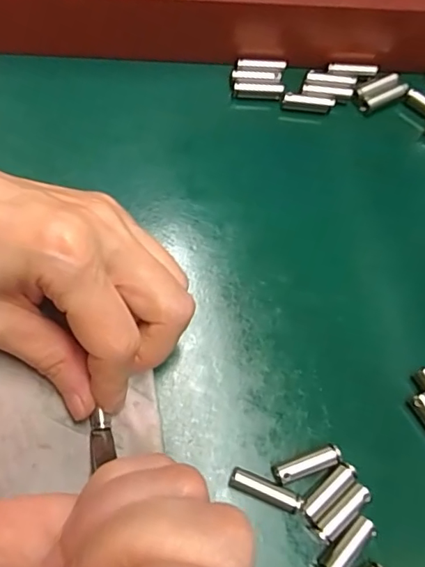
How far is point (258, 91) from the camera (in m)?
0.25
